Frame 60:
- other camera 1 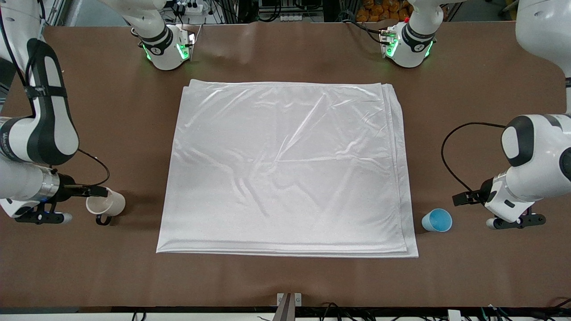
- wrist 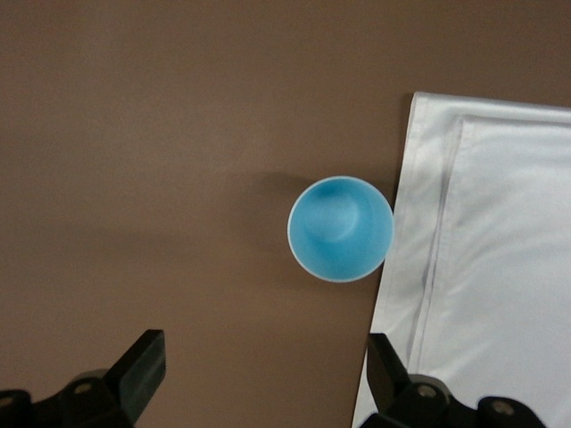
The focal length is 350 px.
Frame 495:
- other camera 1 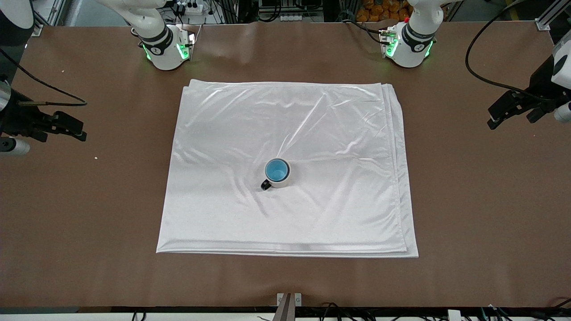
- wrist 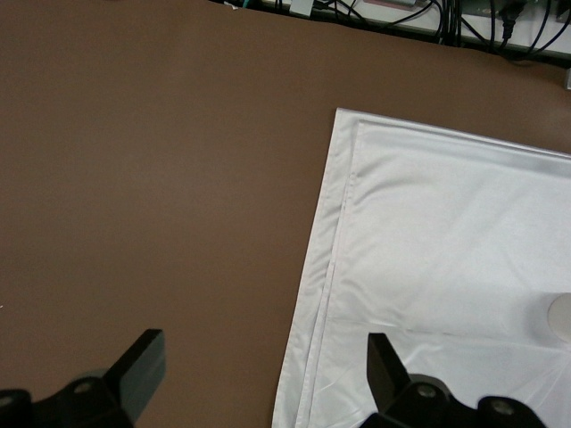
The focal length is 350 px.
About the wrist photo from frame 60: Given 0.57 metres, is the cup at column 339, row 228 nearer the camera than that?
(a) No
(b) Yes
(b) Yes

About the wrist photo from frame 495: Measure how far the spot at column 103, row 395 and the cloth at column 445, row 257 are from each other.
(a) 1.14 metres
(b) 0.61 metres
(b) 0.61 metres

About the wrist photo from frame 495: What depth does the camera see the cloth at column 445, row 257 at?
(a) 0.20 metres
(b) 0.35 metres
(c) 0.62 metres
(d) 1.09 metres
(c) 0.62 metres

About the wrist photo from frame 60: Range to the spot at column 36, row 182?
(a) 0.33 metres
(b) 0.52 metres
(a) 0.33 metres

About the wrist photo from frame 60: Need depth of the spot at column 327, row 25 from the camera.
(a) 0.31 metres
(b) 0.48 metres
(a) 0.31 metres

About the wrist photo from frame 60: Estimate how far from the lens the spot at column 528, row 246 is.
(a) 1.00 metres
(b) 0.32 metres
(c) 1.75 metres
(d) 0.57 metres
(b) 0.32 metres

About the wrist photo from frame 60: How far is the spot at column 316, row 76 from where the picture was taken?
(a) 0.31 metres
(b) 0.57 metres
(a) 0.31 metres

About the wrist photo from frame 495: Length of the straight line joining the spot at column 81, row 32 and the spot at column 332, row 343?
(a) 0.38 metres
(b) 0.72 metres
(b) 0.72 metres

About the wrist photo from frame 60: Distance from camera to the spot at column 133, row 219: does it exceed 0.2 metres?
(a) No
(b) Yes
(b) Yes

